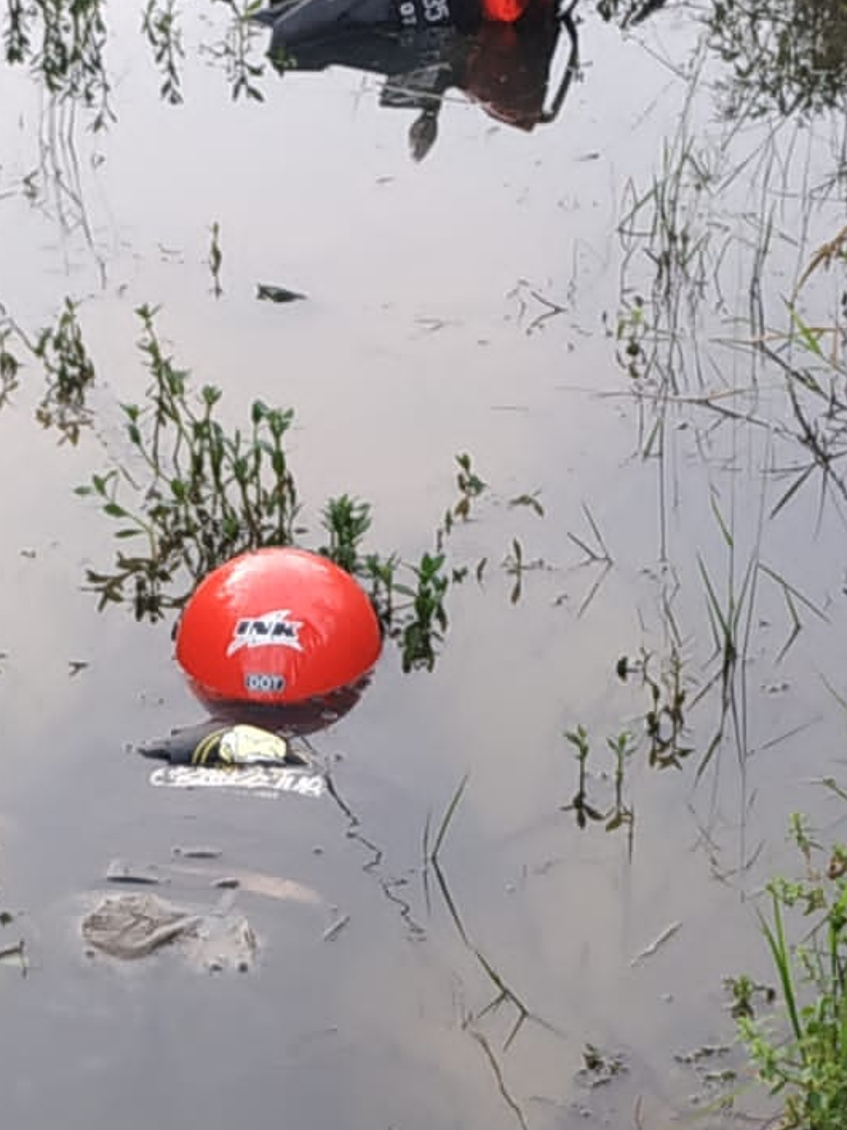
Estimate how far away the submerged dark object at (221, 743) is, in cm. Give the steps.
Edge pixels: (137, 751), (297, 752)
Actual size ≈ 38.0 cm
Apparent size = √((297 - 137)² + (752 - 751)²) = 160 px
Focal length ≈ 2000 px
Distance from the camera = focal length · actual size / apparent size = 2000 · 38.0 / 160 = 475.0 cm
